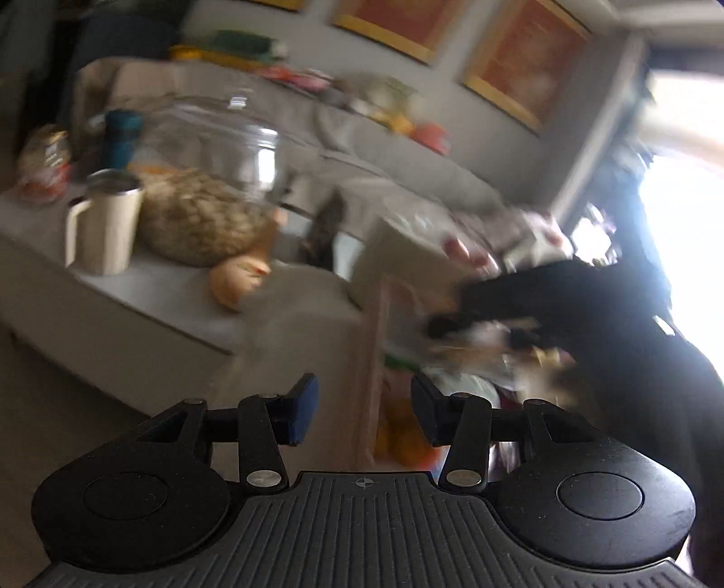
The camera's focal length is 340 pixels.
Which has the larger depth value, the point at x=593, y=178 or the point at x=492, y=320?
The point at x=593, y=178
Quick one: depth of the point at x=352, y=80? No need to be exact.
1805 mm
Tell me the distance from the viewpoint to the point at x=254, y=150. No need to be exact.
486 mm
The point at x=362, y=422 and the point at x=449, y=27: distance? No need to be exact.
2401 mm
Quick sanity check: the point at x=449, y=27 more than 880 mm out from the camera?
Yes
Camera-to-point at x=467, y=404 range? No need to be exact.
99 mm
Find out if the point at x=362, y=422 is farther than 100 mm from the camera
Yes
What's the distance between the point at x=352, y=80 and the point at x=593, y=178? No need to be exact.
1692 mm
